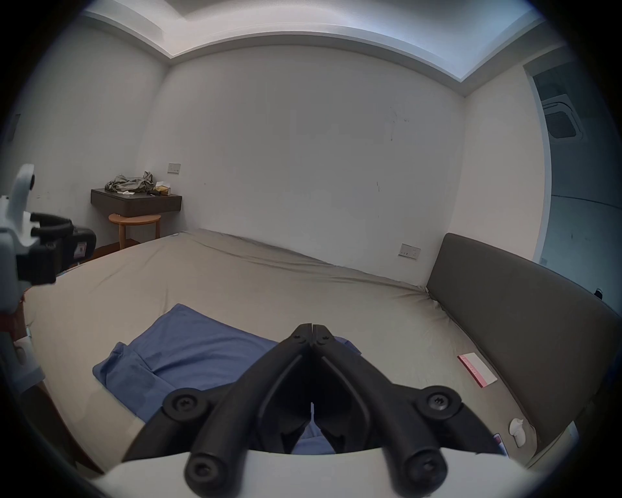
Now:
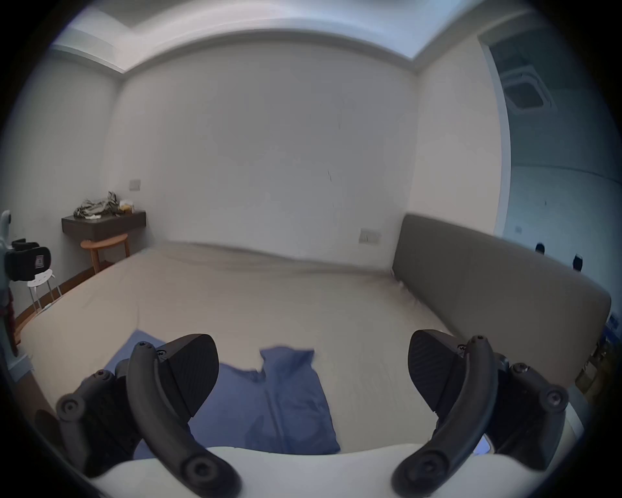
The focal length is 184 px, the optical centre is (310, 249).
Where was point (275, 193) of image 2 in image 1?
[321, 196]
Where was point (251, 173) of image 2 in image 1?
[299, 172]
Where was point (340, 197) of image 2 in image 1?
[385, 208]
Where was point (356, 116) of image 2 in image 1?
[407, 129]
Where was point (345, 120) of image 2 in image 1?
[396, 132]
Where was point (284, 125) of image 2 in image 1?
[336, 129]
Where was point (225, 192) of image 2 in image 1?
[270, 187]
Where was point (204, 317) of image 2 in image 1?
[242, 312]
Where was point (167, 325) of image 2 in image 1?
[200, 315]
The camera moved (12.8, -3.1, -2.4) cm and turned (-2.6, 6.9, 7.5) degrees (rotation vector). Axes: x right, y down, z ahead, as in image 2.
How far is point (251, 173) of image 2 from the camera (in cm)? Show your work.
Same point in image 1: (299, 172)
Lens distortion: too large to triangulate
Depth by eye ≈ 123.8 cm
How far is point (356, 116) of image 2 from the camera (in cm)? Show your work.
Same point in image 1: (407, 129)
Lens distortion: too large to triangulate
Depth by eye ≈ 114.4 cm
